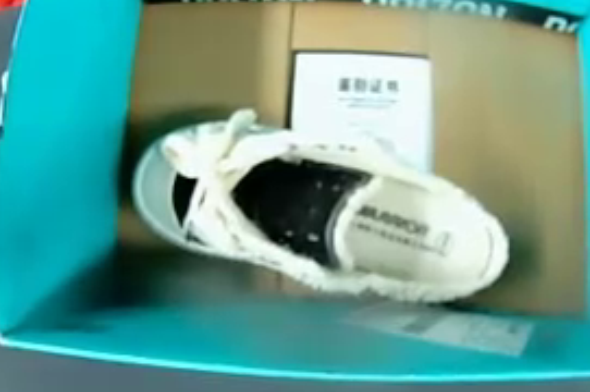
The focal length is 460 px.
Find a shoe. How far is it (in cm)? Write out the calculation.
Position in the image: (340, 218)
Opposite edges: (305, 284), (338, 144)
Apparent size = sqrt((338 - 305)**2 + (284 - 144)**2) = 144 px
Actual size ~ 8.2 cm
Depth = focal length * actual size / apparent size = 460 * 8.2 / 144 = 26.2 cm
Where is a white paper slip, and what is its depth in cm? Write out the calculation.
Position in the image: (349, 94)
Opposite edges: (291, 105), (433, 114)
Apparent size = sqrt((433 - 291)**2 + (114 - 105)**2) = 142 px
Actual size ~ 11.0 cm
Depth = focal length * actual size / apparent size = 460 * 11.0 / 142 = 35.6 cm
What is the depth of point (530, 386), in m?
0.35
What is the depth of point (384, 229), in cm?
30.4
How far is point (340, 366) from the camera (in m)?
0.20
